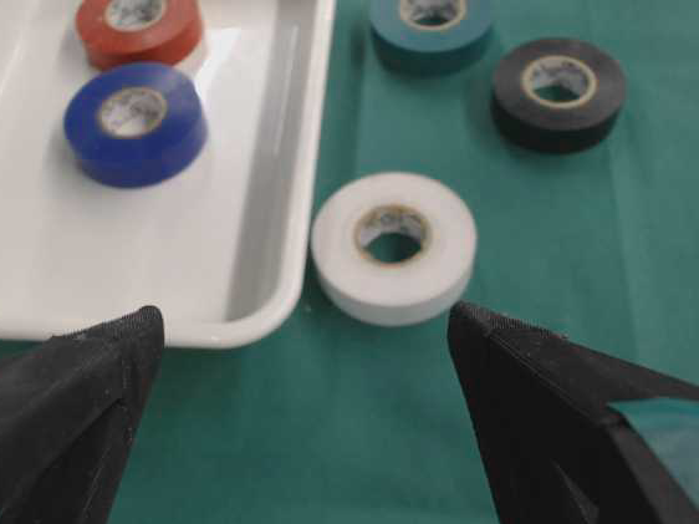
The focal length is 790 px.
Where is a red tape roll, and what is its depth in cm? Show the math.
Position in the image: (122, 31)
Edge pixels: (80, 34), (200, 34)
Apparent size = 200 - 80 = 120 px
Real size: about 7.0 cm
Depth = focal length * real size / apparent size = 790 * 7.0 / 120 = 46.1 cm
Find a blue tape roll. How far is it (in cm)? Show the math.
Position in the image: (133, 125)
Edge pixels: (76, 154), (197, 96)
Apparent size = sqrt((197 - 76)^2 + (154 - 96)^2) = 134 px
Real size: about 7.1 cm
Depth = focal length * real size / apparent size = 790 * 7.1 / 134 = 41.9 cm
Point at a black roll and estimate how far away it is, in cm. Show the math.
Position in the image: (559, 125)
Edge pixels: (493, 95), (624, 95)
Apparent size = 624 - 493 = 131 px
Real size: about 6.5 cm
Depth = focal length * real size / apparent size = 790 * 6.5 / 131 = 39.2 cm
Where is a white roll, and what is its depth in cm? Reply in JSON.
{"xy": [402, 293], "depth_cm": 35.0}
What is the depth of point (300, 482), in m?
0.330
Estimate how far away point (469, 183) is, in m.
0.402
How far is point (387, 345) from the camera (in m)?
0.359
